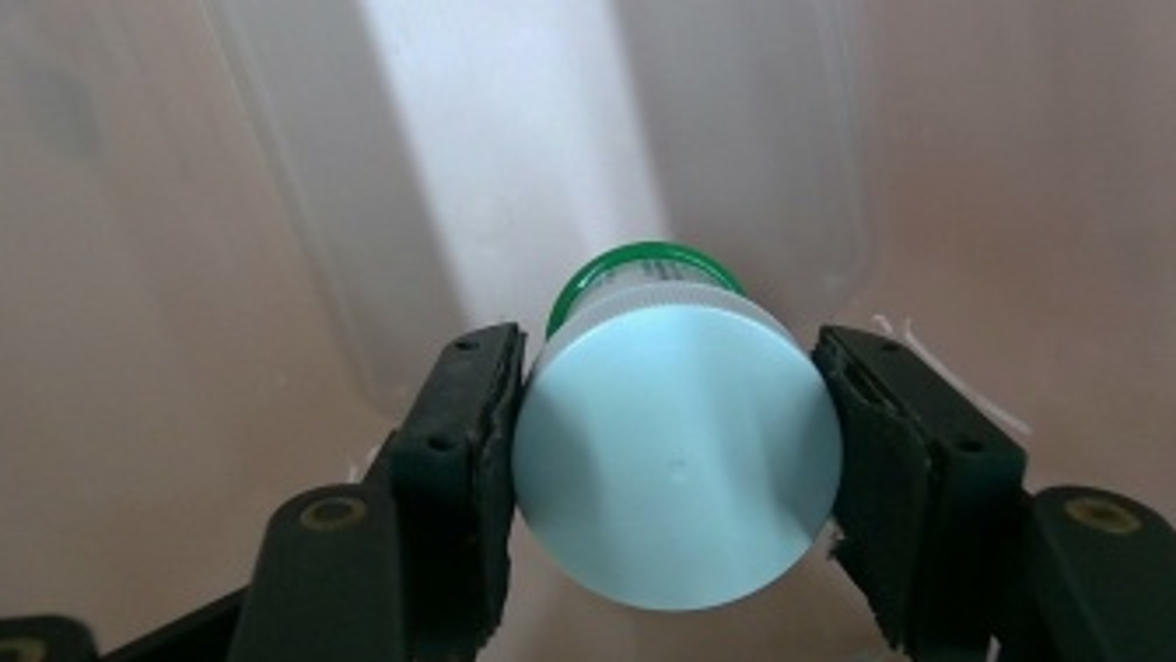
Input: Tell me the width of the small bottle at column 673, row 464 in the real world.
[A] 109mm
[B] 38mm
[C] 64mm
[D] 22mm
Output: B
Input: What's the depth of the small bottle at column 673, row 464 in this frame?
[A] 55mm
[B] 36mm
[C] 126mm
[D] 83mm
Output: D
